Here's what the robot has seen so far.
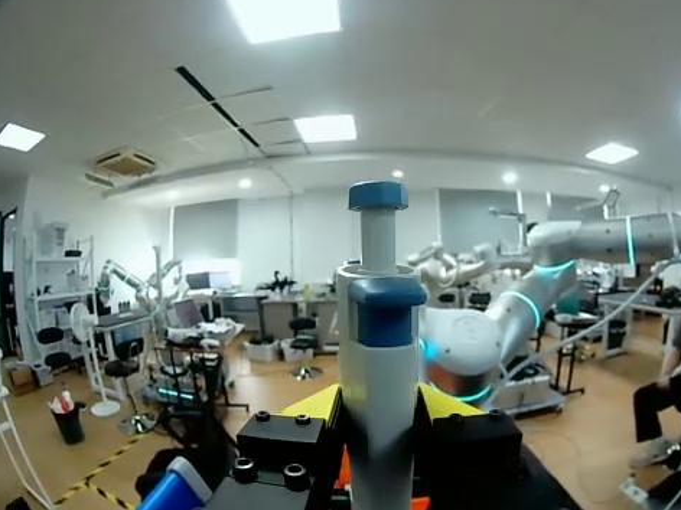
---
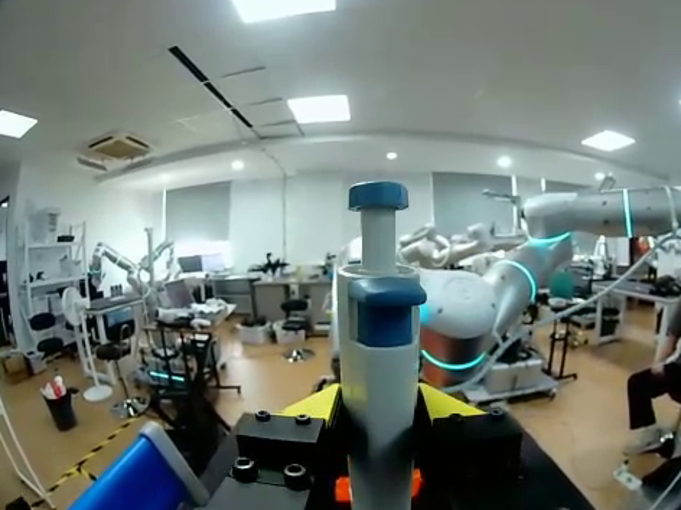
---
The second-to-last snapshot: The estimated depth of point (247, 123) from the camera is two hundred seventy-seven centimetres.
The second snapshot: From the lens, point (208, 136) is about three hundred thirty-nine centimetres away.
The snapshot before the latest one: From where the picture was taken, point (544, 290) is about fifty-one centimetres away.
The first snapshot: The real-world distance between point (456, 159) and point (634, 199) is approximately four hundred fourteen centimetres.
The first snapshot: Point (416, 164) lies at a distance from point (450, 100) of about one hundred sixty-five centimetres.
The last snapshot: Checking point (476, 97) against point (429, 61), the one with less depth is point (429, 61).
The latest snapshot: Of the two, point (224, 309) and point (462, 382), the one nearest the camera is point (462, 382).
